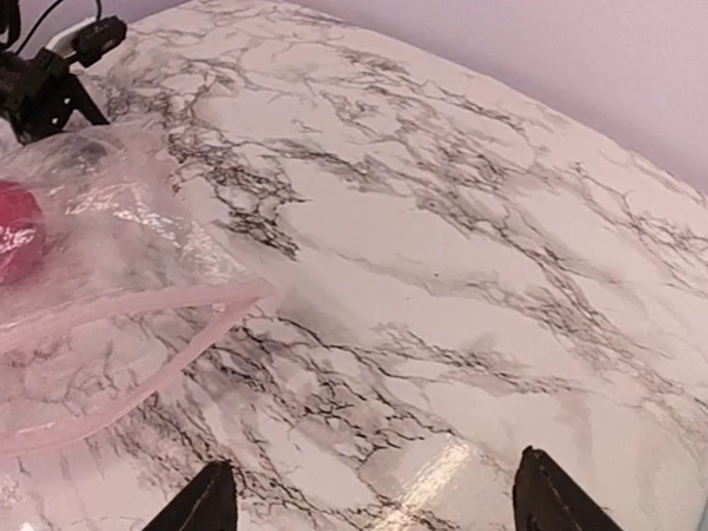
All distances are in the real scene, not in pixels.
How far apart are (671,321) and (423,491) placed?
8.20 inches

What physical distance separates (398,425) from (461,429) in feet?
0.109

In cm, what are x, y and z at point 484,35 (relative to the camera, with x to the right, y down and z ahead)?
(14.5, -25.6, 47.6)

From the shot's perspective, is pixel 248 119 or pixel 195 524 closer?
pixel 195 524

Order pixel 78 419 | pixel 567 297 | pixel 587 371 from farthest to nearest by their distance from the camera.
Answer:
1. pixel 567 297
2. pixel 587 371
3. pixel 78 419

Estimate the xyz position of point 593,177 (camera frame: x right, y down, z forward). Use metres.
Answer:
(0.210, -0.075, 0.376)

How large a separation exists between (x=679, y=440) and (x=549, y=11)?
403 mm

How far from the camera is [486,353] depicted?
0.885ft

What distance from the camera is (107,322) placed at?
279mm

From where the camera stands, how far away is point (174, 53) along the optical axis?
0.530m

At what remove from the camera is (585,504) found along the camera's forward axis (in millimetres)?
71

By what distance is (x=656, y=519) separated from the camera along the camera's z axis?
197mm

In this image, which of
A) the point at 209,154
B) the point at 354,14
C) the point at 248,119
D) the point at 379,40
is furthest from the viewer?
the point at 354,14

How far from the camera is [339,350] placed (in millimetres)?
271

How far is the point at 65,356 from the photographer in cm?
26.0

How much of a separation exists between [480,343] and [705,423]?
0.159 meters

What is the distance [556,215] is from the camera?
34.5cm

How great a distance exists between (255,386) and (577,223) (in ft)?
0.855

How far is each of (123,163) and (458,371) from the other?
1.046 ft

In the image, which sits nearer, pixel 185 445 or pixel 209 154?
pixel 185 445

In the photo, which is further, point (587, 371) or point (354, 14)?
point (354, 14)

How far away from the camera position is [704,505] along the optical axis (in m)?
0.198

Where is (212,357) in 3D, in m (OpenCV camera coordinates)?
(-0.082, 0.054, 0.266)
